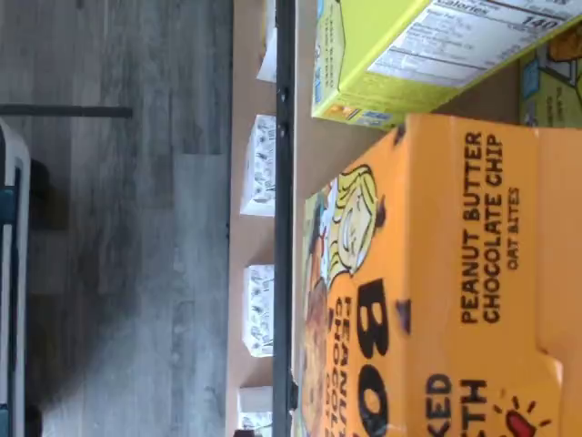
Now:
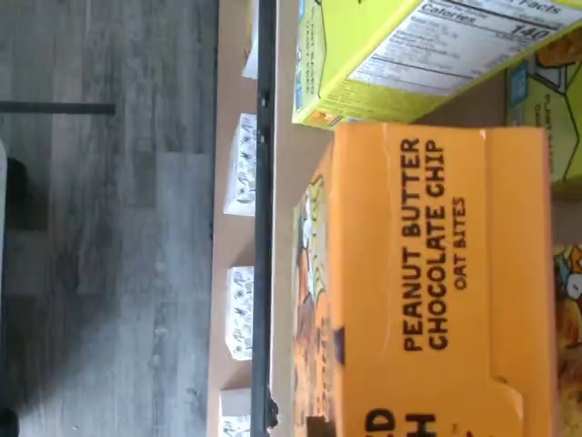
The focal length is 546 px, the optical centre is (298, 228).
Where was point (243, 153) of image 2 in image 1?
[259, 153]
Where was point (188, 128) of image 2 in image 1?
[204, 130]
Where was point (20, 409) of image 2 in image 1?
[43, 406]
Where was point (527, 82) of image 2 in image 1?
[539, 75]
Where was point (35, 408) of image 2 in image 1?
[58, 405]
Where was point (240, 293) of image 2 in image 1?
[257, 291]
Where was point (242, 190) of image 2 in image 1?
[258, 190]
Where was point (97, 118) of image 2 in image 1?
[116, 121]
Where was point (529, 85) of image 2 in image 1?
[541, 77]
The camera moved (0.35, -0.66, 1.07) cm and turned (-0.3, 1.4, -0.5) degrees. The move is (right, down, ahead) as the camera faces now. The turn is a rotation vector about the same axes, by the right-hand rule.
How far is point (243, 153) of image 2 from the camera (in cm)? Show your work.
Same point in image 1: (259, 153)
Lens distortion: small
With the camera's turn undone = (259, 153) rotated by (0.3, -1.4, 0.5) degrees = (246, 150)
Parallax in x = 246 - 243 = 3 px, too small to triangulate
Depth by eye ≈ 74.1 cm
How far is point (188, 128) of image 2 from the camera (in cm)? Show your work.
Same point in image 1: (204, 130)
Lens distortion: small
With the camera's turn undone = (204, 130) rotated by (0.3, -1.4, 0.5) degrees = (191, 126)
Parallax in x = 191 - 188 = 3 px, too small to triangulate
Depth by eye ≈ 98.9 cm
